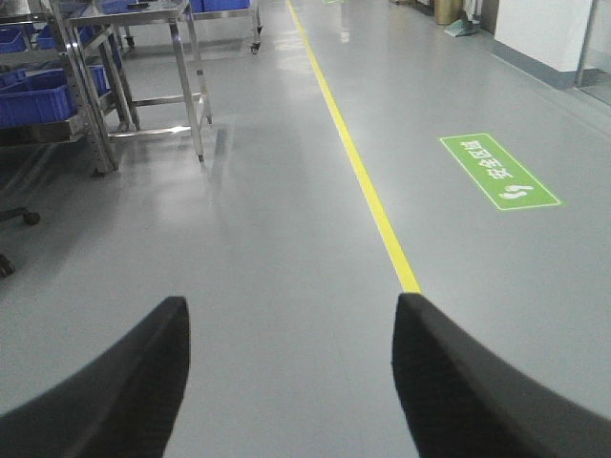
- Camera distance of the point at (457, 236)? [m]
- 1.81 metres.
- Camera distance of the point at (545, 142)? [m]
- 2.45 metres.
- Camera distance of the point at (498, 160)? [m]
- 2.31 metres.
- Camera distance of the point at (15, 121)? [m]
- 2.20 metres.
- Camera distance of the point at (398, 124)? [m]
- 2.78 metres.
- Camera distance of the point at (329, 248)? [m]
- 1.80 metres.
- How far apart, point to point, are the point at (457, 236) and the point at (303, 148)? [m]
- 1.07 metres.
